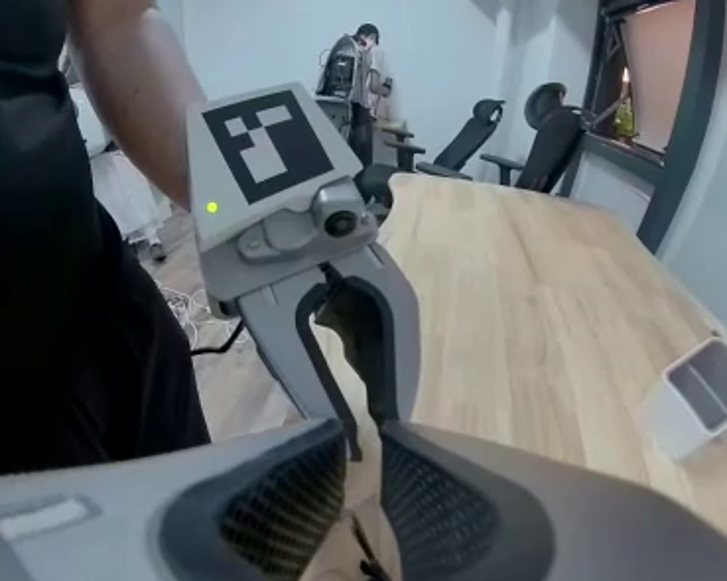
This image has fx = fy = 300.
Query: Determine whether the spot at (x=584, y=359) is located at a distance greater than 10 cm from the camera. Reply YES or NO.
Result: YES
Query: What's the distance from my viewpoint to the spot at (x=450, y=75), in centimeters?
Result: 208.7 cm
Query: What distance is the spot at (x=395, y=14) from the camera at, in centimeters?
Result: 190.5 cm
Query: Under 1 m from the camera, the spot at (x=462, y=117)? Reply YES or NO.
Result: NO
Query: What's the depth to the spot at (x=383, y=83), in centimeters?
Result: 220.3 cm
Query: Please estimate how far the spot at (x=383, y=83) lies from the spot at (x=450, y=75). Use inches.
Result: 22.7 in
